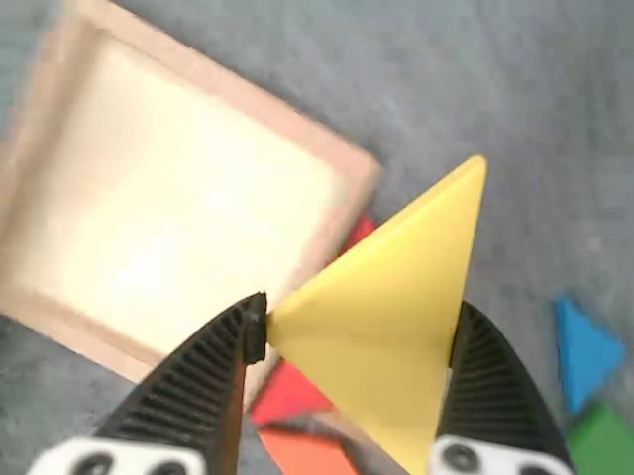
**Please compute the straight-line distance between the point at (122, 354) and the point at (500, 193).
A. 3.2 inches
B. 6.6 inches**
B. 6.6 inches

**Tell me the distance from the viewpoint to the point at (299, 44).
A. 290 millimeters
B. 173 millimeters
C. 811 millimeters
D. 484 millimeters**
B. 173 millimeters

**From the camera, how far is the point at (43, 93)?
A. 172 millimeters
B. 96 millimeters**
A. 172 millimeters

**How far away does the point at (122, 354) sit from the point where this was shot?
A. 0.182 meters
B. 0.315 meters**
A. 0.182 meters

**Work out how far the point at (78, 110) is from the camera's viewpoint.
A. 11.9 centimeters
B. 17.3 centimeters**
B. 17.3 centimeters

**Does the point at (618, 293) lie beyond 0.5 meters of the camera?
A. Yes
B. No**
B. No

